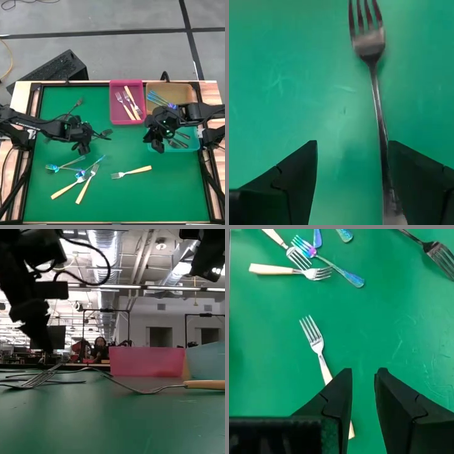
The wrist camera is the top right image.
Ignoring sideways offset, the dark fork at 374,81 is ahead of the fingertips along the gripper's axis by 2.4 in.
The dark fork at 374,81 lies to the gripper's right.
